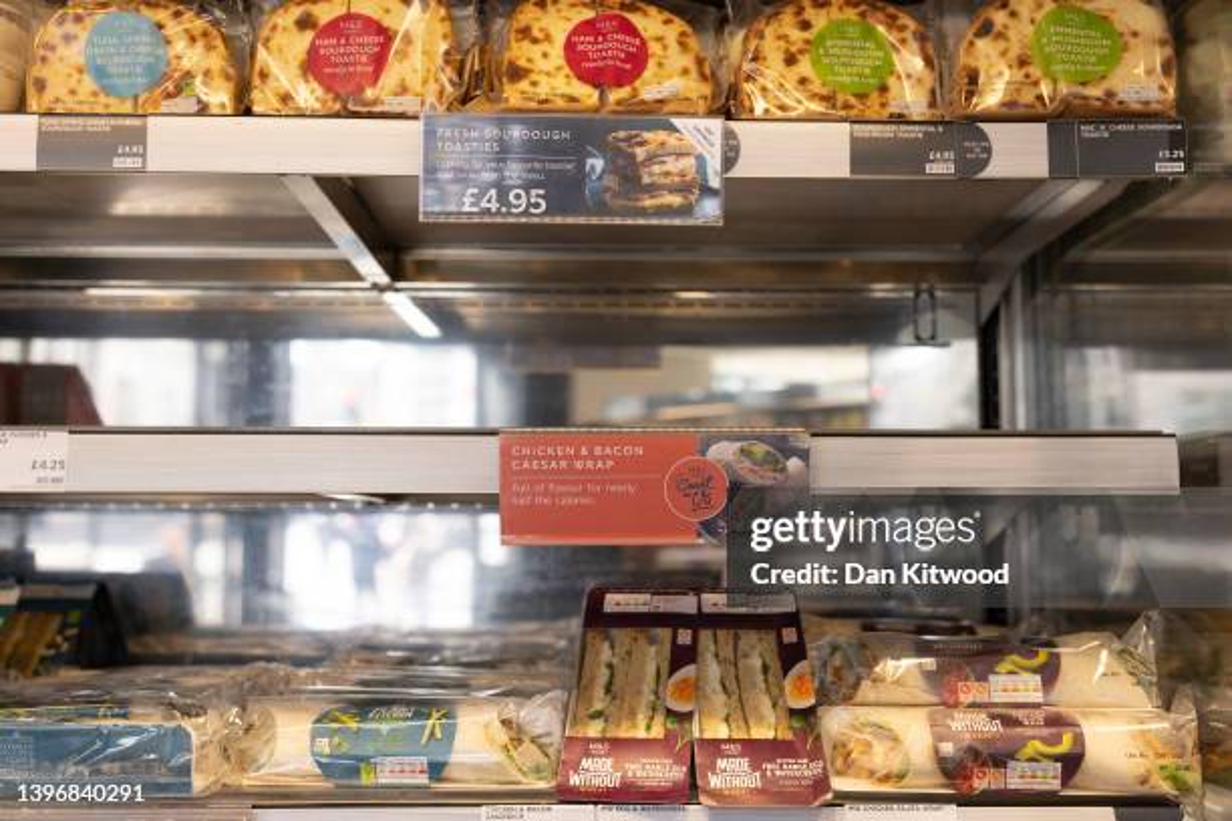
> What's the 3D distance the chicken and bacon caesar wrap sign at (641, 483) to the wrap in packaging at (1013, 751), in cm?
27.5
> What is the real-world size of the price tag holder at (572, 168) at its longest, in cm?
17.4
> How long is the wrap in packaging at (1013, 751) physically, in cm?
22.1
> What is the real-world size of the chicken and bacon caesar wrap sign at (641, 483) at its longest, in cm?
17.5
